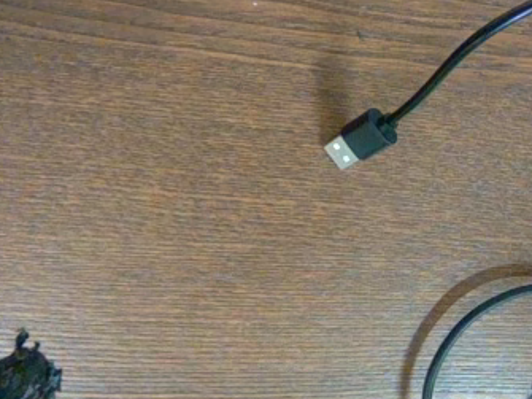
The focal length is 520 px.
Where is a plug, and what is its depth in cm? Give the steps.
Location: (366, 135)
Edges: (350, 122), (372, 155)
Span in the image = sqrt((372 - 350)**2 + (155 - 122)**2) = 40 px
Physical span ~ 1.5 cm
Distance from the camera = focal length * physical span / span in the image = 520 * 1.5 / 40 = 19.5 cm
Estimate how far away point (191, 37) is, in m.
0.195
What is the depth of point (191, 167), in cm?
20.0
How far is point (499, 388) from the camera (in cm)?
21.9
